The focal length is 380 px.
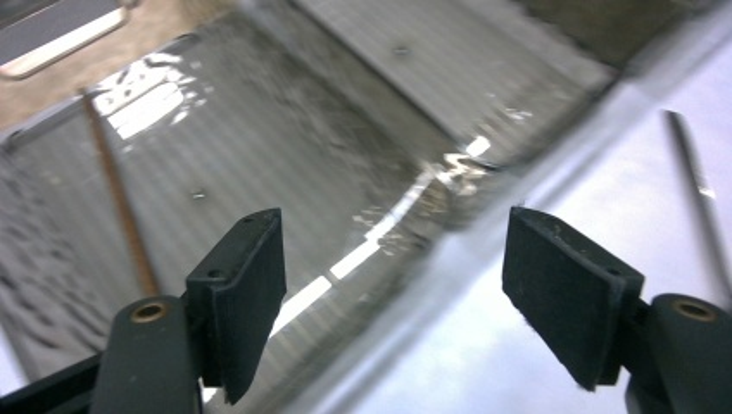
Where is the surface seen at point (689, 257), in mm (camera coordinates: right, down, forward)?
(185, 29, 212)

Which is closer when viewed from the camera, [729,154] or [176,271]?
[176,271]

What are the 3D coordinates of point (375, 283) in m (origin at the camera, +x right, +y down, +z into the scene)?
(0.005, 0.042, 0.208)

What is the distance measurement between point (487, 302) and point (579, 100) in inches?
6.30

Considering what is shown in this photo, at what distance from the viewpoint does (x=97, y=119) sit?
0.851 feet

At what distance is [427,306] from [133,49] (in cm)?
27.6

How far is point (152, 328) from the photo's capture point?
0.061m

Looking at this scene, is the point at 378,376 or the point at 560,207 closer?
the point at 378,376

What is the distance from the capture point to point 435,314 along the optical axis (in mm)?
202

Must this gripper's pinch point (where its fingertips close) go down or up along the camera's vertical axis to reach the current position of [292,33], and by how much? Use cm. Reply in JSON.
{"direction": "up", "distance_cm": 10.5}

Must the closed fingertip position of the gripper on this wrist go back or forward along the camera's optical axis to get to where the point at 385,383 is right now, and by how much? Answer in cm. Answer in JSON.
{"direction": "forward", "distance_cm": 7.4}

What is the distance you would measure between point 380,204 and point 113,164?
0.581 feet

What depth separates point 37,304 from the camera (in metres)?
0.150

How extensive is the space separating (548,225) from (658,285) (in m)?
0.173

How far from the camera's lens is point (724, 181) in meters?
0.232

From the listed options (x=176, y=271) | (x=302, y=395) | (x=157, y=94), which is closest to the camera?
(x=302, y=395)

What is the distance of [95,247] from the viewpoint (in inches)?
8.64

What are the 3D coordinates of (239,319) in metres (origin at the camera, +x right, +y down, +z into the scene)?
(-0.024, 0.021, 0.070)

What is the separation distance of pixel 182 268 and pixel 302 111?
4.95 inches

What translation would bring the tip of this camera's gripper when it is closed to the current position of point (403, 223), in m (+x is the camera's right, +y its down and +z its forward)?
(0.012, 0.002, 0.110)

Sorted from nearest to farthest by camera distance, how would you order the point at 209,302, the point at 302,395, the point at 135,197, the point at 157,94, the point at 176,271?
the point at 209,302
the point at 302,395
the point at 176,271
the point at 135,197
the point at 157,94

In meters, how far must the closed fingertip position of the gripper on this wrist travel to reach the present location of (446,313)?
0.107

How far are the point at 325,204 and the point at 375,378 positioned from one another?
0.101m

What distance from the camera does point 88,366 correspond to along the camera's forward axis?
0.061 meters

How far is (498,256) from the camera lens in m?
0.214

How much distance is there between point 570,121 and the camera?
0.826 feet
